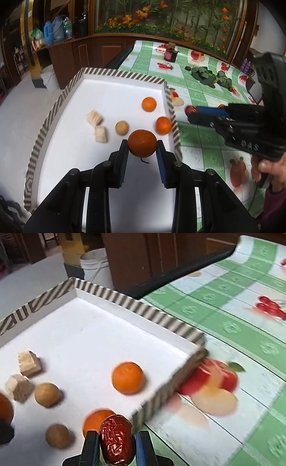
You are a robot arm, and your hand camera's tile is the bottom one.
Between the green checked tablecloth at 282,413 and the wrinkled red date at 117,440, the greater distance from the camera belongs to the green checked tablecloth.
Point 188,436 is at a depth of 189 mm.
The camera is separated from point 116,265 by 1633 mm.
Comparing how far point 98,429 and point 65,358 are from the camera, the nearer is point 98,429.
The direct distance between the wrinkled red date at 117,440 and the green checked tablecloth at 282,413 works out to 172 mm.
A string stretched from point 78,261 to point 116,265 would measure 618 mm.
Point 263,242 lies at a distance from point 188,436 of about 476 mm.
